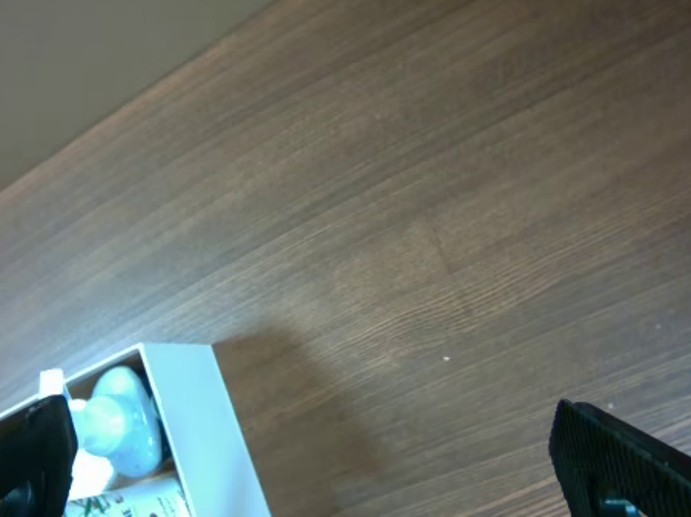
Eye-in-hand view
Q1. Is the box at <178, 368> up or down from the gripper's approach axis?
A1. down

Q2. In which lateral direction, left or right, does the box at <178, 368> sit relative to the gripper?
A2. left

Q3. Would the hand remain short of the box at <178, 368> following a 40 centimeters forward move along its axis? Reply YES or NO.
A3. NO

